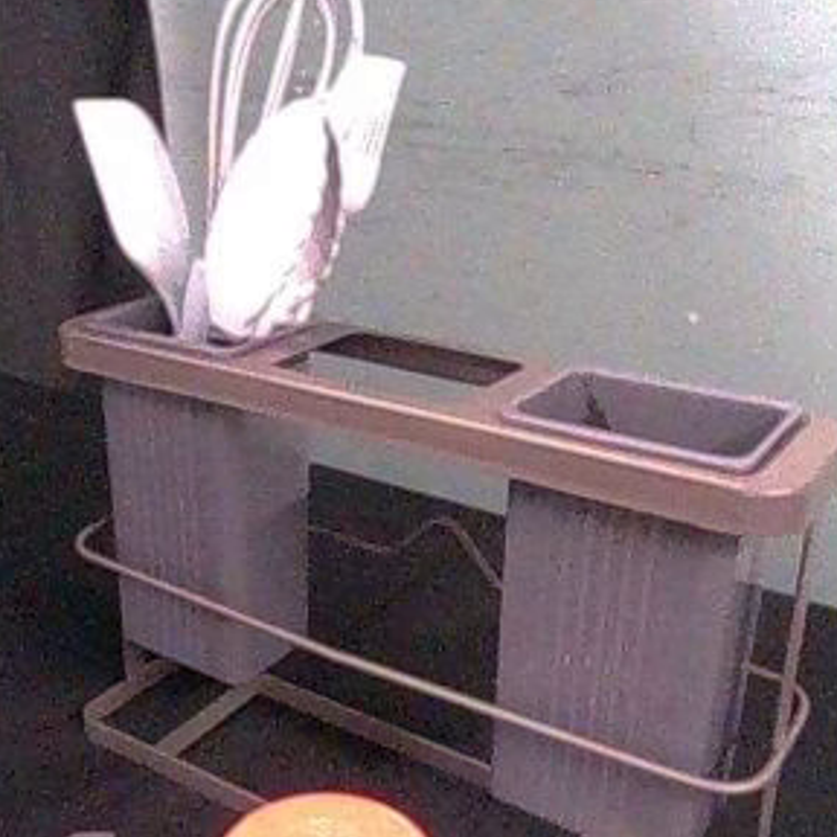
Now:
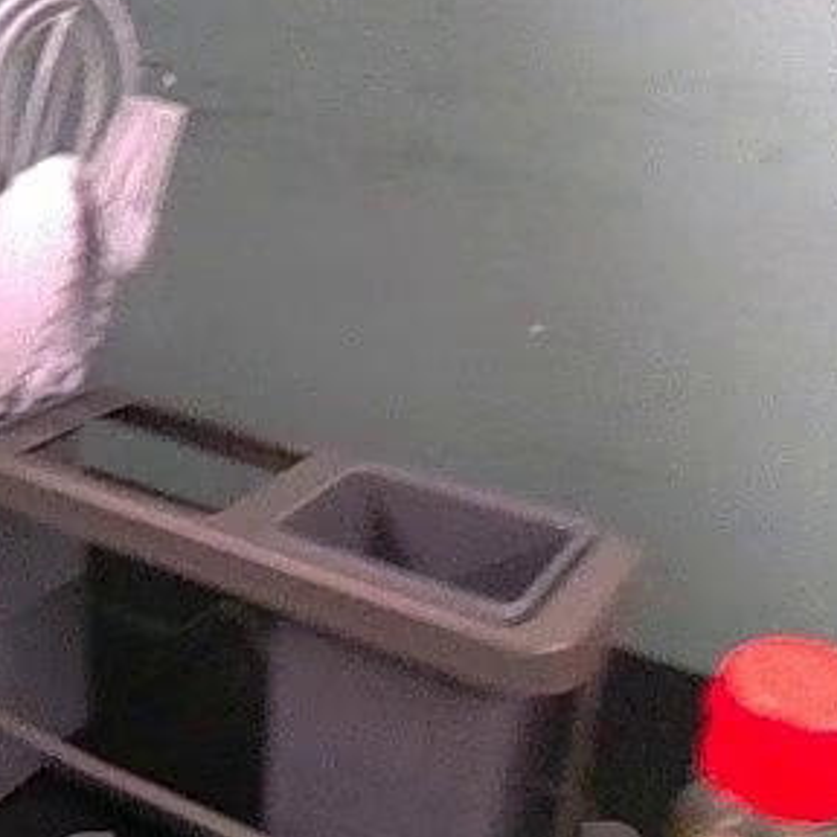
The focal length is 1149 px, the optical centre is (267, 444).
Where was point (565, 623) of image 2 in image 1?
[791, 473]
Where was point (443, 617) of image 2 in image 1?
[676, 468]
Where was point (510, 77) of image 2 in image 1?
[662, 70]
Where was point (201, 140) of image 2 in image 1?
hidden
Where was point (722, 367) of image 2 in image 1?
out of view
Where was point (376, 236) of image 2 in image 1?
[530, 233]
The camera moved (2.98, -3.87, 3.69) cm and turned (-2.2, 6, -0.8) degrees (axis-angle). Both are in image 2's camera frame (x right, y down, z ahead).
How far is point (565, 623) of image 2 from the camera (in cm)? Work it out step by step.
Same point in image 1: (791, 473)
Lens distortion: small
Without the rotation = (791, 473) rotated by (2.2, -6, 0.8) degrees = (652, 435)
Disparity in y = 435 − 623 = -188 px
Pixels from centre = 435 − 444 = -9 px
Depth = (focal length × move down − pixels from centre × move ahead) ÷ disparity = (1149 × (-3.87) − (-9) × 3.69) ÷ (-188) = (-4446.63 − (-33.21)) ÷ (-188) = -4413.42 ÷ (-188) = 23.5 cm
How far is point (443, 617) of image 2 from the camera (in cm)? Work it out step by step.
Same point in image 1: (676, 468)
Lens distortion: small
Without the rotation = (676, 468) rotated by (2.2, -6, 0.8) degrees = (545, 428)
Disparity in y = 428 − 617 = -189 px
Pixels from centre = 428 − 444 = -16 px
Depth = (focal length × move down − pixels from centre × move ahead) ÷ disparity = (1149 × (-3.87) − (-16) × 3.69) ÷ (-189) = (-4446.63 − (-59.04)) ÷ (-189) = -4387.59 ÷ (-189) = 23.2 cm
